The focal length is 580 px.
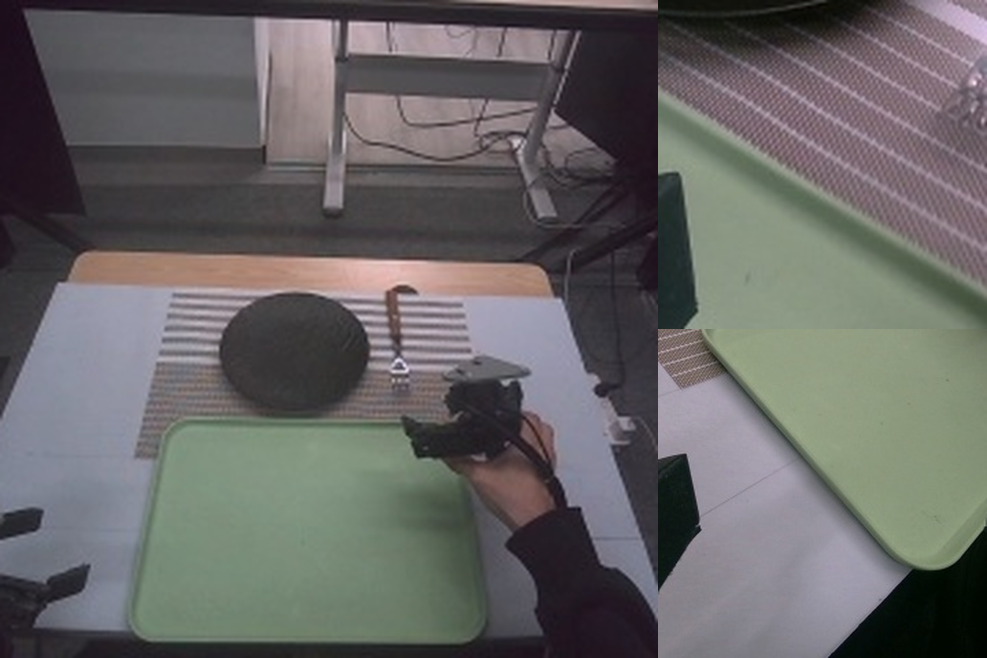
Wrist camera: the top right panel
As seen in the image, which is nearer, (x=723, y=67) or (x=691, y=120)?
(x=691, y=120)

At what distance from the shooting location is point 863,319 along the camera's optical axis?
0.163m

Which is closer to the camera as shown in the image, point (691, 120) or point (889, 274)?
point (889, 274)

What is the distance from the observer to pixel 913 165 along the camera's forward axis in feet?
0.627

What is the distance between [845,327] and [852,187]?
0.152ft

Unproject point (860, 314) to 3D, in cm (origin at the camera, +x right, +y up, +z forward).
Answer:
(1.1, -4.2, 16.4)

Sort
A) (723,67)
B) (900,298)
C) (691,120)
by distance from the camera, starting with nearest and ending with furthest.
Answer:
(900,298), (691,120), (723,67)

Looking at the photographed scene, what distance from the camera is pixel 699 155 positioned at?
0.194 meters

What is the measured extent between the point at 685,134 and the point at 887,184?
67 mm

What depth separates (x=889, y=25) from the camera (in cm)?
22.3

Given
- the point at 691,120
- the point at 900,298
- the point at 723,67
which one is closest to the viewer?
the point at 900,298

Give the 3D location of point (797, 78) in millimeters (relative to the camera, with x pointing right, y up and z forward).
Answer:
(-8, 31, 212)

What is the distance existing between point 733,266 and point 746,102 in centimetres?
6.1

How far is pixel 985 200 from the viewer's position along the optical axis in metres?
0.183

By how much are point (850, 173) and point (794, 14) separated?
2.92 inches

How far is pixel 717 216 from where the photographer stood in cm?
18.3

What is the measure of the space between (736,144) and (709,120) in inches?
0.91

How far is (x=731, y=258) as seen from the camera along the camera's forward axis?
0.579ft

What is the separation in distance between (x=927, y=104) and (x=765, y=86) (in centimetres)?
5.8

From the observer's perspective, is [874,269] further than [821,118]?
No

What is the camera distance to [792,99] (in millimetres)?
208

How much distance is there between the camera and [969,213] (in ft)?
0.593

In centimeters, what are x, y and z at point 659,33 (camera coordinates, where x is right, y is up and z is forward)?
(-6.0, 4.9, 22.8)
